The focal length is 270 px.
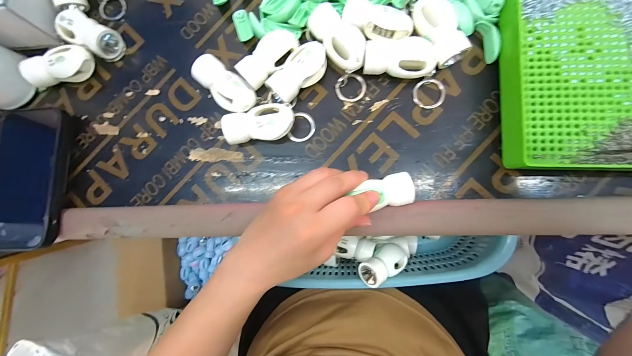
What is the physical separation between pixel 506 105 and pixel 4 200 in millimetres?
512

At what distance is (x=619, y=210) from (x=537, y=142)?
0.315 feet

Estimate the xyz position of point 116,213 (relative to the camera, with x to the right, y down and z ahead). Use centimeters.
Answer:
(-20.8, 3.6, 27.7)

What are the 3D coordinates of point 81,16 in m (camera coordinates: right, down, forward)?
(-0.250, -0.172, 0.283)

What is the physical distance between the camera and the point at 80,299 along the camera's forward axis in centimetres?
96.2

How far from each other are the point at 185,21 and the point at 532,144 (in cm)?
37.7

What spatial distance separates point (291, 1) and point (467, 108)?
21.1cm

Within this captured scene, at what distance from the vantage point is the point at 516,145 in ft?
0.73

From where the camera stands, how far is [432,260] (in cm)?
35.8

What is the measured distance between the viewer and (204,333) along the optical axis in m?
0.26

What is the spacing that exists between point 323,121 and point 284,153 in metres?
0.05

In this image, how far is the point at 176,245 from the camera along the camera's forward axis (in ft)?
2.90

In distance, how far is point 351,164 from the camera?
26.8 cm

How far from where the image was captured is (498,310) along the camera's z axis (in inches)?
25.46

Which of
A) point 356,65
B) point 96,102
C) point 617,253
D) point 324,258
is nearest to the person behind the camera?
point 324,258

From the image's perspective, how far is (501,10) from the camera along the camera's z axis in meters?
0.25

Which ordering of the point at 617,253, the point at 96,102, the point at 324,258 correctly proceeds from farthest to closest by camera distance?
the point at 617,253 > the point at 96,102 > the point at 324,258

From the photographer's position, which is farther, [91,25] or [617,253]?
[617,253]

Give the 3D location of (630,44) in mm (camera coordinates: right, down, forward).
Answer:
(281, -119, 238)

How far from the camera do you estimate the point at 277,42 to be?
26.5 cm

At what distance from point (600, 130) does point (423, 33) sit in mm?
178

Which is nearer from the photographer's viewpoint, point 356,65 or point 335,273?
point 356,65

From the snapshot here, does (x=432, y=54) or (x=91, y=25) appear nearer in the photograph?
(x=432, y=54)
